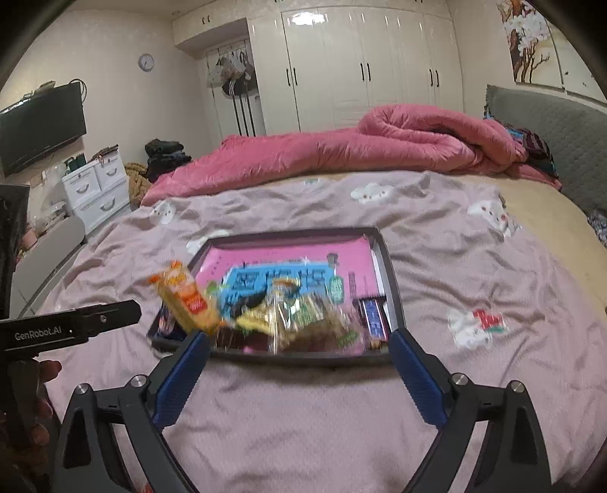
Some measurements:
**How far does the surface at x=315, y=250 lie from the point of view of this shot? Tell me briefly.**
The surface at x=315, y=250 lies at roughly 376 mm from the camera.

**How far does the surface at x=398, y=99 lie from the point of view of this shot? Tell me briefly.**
The surface at x=398, y=99 lies at roughly 1898 mm from the camera.

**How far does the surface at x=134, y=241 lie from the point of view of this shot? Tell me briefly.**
The surface at x=134, y=241 lies at roughly 486 mm from the camera.

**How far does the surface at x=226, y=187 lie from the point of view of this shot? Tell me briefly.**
The surface at x=226, y=187 lies at roughly 699 mm from the camera.

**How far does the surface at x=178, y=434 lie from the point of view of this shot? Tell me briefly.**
The surface at x=178, y=434 lies at roughly 165 mm from the camera.

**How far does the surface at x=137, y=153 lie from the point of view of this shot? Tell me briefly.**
The surface at x=137, y=153 lies at roughly 1624 mm from the camera.

